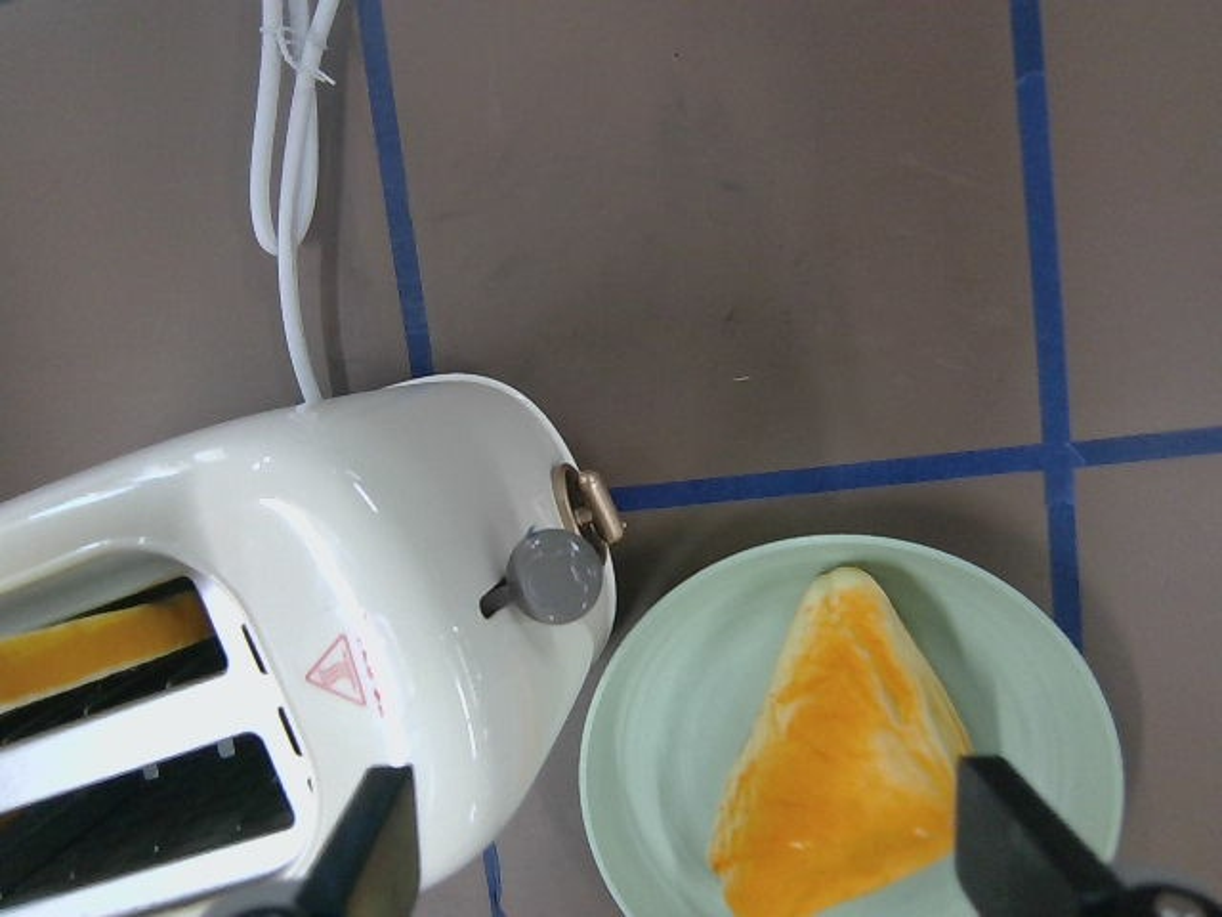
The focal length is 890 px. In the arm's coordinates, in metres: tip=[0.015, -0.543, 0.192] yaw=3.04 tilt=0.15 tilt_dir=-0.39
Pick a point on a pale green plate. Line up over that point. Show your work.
Pale green plate: pixel (684, 682)
Spot straight below the gripper: (713, 582)
Gap right in the image ≈ -0.012 m
Gap up in the image ≈ -0.045 m
Image right, in the arm's axes = (cos(yaw), sin(yaw)) = (cos(3.04), sin(3.04)) = (-0.995, 0.101)
Image up, in the arm's axes = (-sin(yaw), cos(yaw)) = (-0.101, -0.995)
Move = gap right · image right + gap up · image up = -0.012 · (-0.995, 0.101) + (-0.045) · (-0.101, -0.995) = (0.016, 0.044) m
Goal = tip + move = (0.015, -0.543) + (0.016, 0.044) = (0.031, -0.499) m
Length of the move = √(0.016² + 0.044²) = 0.047 m
Lined up before the move (within 0.02 m)? 0.047 ≥ 0.02, so no
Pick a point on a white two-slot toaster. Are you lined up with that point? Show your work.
White two-slot toaster: pixel (340, 533)
Spot straight below the gripper: (713, 582)
Gap right in the image ≈ -0.077 m
Gap up in the image ≈ 0.039 m
Image right, in the arm's axes = (cos(yaw), sin(yaw)) = (cos(3.04), sin(3.04)) = (-0.995, 0.101)
Image up, in the arm's axes = (-sin(yaw), cos(yaw)) = (-0.101, -0.995)
Move = gap right · image right + gap up · image up = -0.077 · (-0.995, 0.101) + 0.039 · (-0.101, -0.995) = (0.073, -0.047) m
Goal = tip + move = (0.015, -0.543) + (0.073, -0.047) = (0.088, -0.590) m
Length of the move = √(0.073² + (-0.047)²) = 0.087 m
Lined up (within 0.02 m)? 0.087 ≥ 0.02, so no
